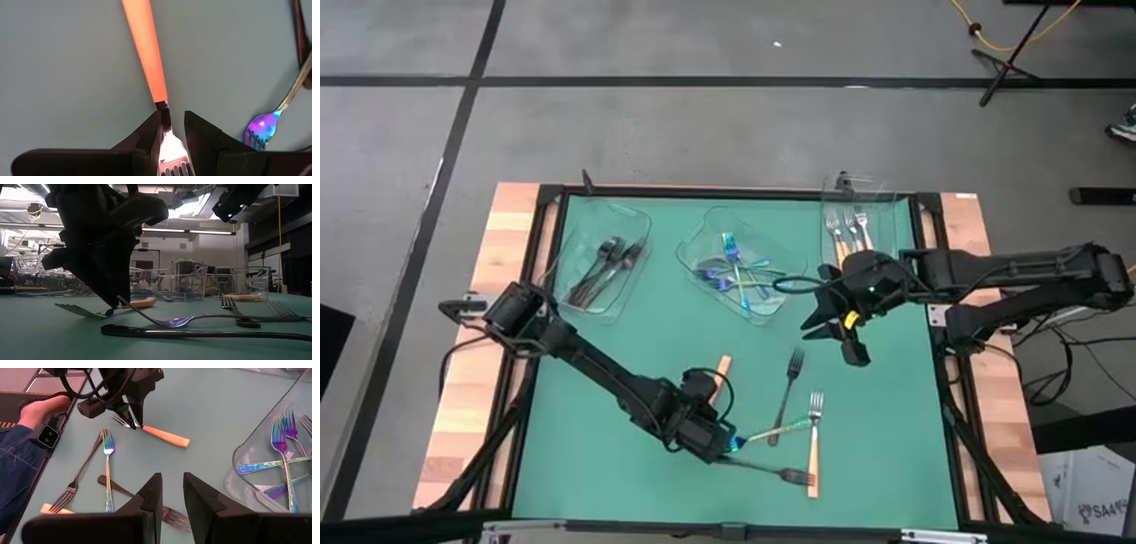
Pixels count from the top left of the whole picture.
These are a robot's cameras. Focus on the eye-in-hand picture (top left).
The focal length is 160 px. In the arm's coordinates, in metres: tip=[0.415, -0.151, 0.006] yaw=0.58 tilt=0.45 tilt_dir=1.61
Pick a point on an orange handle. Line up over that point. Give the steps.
Orange handle: pixel (146, 53)
Where the gripper would land: (171, 116)
Error right in the image: about -0.019 m
Error up in the image: about 0.042 m
Image right, in the arm's axes = (cos(yaw), sin(yaw)) = (cos(0.58), sin(0.58)) = (0.836, 0.548)
Image up, in the arm's axes = (-sin(yaw), cos(yaw)) = (-0.548, 0.836)
Move = error right * image right + error up * image up = -0.019 * (0.836, 0.548) + 0.042 * (-0.548, 0.836) = (-0.039, 0.025) m
New position = tip + move = (0.415, -0.151) + (-0.039, 0.025) = (0.376, -0.126) m
Distance to move = sqrt((-0.039)^2 + 0.025^2) = 0.046 m
Lined up to begin with (within 0.02 m)? 0.046 >= 0.02, so no
